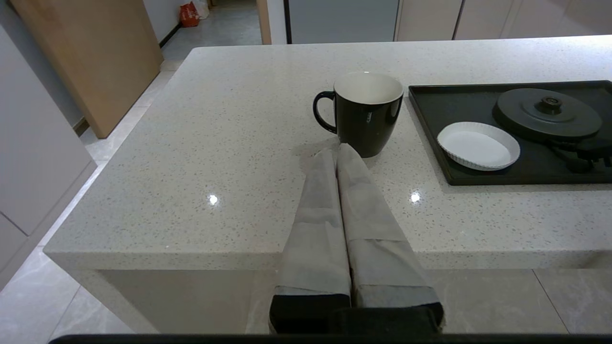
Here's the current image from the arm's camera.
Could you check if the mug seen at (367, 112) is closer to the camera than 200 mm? No
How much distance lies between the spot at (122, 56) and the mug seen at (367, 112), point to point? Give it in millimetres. 2482 mm
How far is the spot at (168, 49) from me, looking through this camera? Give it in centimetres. 331.9 cm
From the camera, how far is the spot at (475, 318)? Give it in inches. 43.5 in
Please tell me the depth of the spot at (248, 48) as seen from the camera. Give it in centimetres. 77.9 cm
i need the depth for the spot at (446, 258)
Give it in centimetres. 34.0 cm
